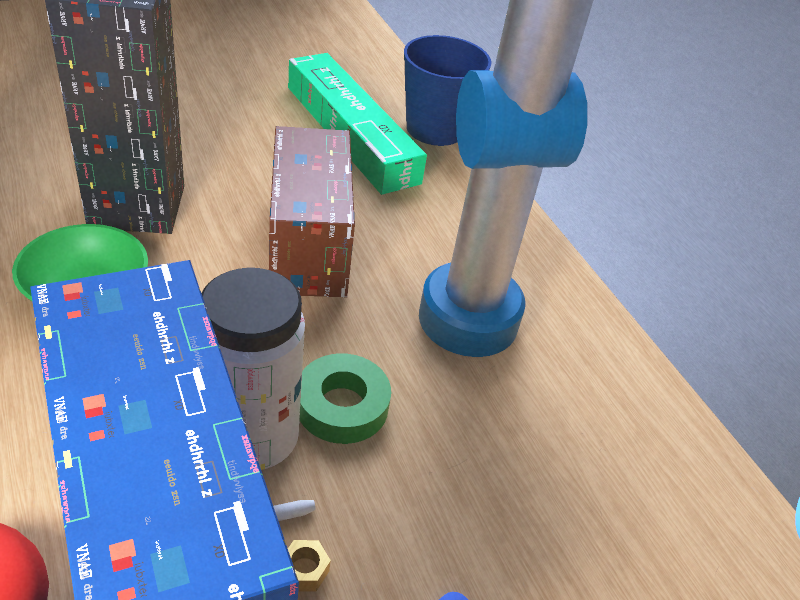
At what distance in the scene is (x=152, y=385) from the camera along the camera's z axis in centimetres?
30.9

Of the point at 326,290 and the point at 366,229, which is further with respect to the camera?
the point at 366,229

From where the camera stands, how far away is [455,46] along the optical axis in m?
0.840

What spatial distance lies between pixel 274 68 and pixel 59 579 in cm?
61.3

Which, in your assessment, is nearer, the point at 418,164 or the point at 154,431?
the point at 154,431

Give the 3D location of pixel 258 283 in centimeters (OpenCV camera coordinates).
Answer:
(-8.2, -1.0, 47.7)

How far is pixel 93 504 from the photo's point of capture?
27.1 cm

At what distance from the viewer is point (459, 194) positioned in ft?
2.581

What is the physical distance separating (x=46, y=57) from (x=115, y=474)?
28.72 inches

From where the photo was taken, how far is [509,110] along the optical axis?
49.8 centimetres

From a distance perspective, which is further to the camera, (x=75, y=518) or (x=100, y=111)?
(x=100, y=111)

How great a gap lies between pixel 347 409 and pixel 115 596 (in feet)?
1.033

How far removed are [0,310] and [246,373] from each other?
259 mm

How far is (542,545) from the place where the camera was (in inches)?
20.66

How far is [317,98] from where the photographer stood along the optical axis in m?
0.831

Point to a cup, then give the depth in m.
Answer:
[436,90], 0.789 m

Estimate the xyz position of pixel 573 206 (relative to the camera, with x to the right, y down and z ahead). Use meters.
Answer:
(0.419, -0.226, 1.983)

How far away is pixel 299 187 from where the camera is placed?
0.637 meters
